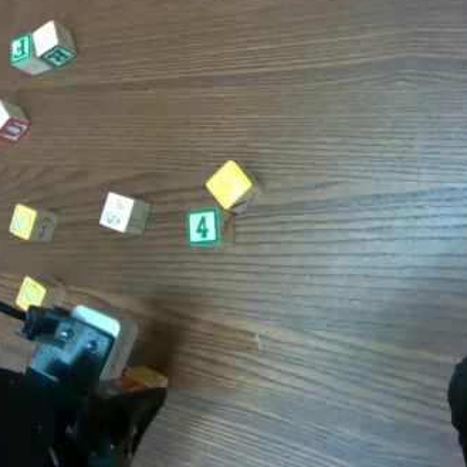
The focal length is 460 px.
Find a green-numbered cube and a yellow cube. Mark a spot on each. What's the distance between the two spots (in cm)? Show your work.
Green-numbered cube: pixel (209, 220), depth ≈ 37.4 cm
Yellow cube: pixel (233, 188), depth ≈ 36.9 cm
Difference in the image plane ≈ 3.3 cm
Depth difference = 37.4 − 36.9 = 0.5 cm
Straight-line distance = √(difference in the image plane² + depth difference²) = √(3.3² + 0.5²) = 3.3 cm
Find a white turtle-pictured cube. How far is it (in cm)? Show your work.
Location: (127, 210)
Opposite edges: (103, 207), (145, 221)
Apparent size = √((145 − 103)² + (221 − 207)²) = 44 px
Real size ≈ 3.9 cm
Depth = focal length × real size / apparent size = 460 × 3.9 / 44 = 40.8 cm
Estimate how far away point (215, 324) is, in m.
0.39
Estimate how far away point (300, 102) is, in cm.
38.9
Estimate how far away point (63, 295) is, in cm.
45.8
